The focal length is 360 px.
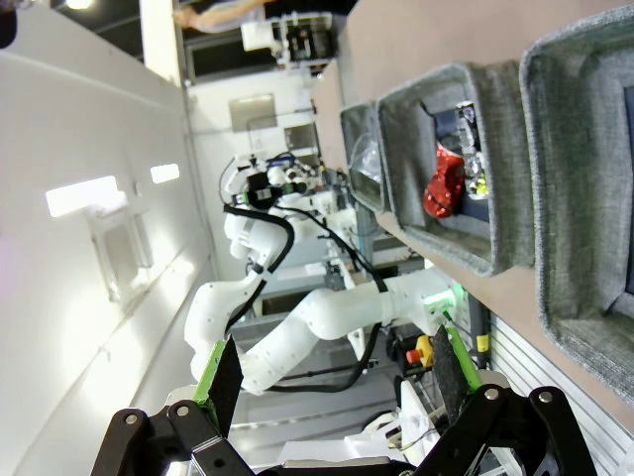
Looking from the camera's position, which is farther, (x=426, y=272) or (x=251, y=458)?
(x=251, y=458)

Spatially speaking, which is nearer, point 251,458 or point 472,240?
point 472,240

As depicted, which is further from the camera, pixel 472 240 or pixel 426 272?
pixel 426 272

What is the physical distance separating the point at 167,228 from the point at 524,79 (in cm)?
405.8

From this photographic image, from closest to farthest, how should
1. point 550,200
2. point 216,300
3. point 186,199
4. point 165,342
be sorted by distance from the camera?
point 550,200, point 216,300, point 165,342, point 186,199

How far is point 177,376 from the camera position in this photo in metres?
3.242

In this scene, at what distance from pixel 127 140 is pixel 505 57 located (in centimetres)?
354.6

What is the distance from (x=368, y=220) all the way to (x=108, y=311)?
1.927 metres

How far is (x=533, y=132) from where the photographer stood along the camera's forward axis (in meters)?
0.213

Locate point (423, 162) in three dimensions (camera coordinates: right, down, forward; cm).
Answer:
(17.8, -13.9, 57.0)

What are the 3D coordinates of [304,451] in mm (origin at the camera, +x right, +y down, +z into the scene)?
(-42, 776, 1224)

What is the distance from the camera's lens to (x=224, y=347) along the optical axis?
0.129 metres

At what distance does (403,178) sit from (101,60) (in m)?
3.294

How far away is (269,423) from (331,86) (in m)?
3.319

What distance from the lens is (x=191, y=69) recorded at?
5095 millimetres

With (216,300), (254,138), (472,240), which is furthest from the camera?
(254,138)

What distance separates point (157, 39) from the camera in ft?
14.959

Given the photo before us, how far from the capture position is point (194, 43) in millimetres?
5005

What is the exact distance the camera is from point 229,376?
0.126 m

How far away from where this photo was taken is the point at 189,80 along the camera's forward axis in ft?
16.785

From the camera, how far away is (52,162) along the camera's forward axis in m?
1.882

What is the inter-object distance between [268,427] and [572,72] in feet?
13.055

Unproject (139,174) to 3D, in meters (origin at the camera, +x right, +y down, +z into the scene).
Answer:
(-1.757, -0.720, 3.276)
